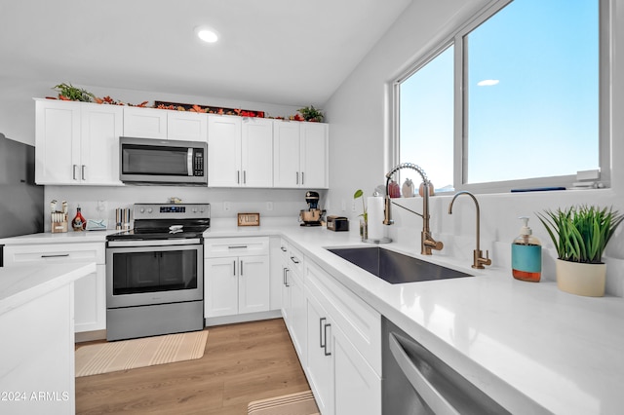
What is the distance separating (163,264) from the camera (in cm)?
239

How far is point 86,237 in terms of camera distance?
7.46 feet

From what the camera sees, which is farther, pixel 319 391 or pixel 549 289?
pixel 319 391

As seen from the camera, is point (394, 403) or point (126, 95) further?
point (126, 95)

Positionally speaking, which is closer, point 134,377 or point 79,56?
point 134,377

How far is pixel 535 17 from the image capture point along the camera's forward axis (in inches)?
44.4

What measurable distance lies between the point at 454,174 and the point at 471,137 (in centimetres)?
21

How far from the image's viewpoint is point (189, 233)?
2.50 m

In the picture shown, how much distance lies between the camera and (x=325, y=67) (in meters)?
2.52

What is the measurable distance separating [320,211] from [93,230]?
2379 mm

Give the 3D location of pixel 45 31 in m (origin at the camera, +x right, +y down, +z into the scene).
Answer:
(-1.98, -1.31, 1.98)

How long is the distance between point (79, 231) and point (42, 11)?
186 cm

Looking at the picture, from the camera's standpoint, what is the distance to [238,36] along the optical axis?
6.72 ft

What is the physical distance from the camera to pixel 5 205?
7.22 feet

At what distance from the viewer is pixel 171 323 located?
2.40m

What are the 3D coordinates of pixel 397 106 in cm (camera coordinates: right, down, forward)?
(66, -78, 205)

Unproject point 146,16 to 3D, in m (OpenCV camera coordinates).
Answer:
(-1.14, -1.32, 1.83)

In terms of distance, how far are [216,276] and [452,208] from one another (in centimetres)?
210

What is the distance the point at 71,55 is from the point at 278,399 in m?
3.15

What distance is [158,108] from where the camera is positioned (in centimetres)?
275

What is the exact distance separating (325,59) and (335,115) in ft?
2.30

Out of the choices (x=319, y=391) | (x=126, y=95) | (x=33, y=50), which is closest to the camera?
(x=319, y=391)

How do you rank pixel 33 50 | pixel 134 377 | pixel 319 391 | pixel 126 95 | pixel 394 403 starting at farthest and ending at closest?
pixel 126 95 → pixel 33 50 → pixel 134 377 → pixel 319 391 → pixel 394 403
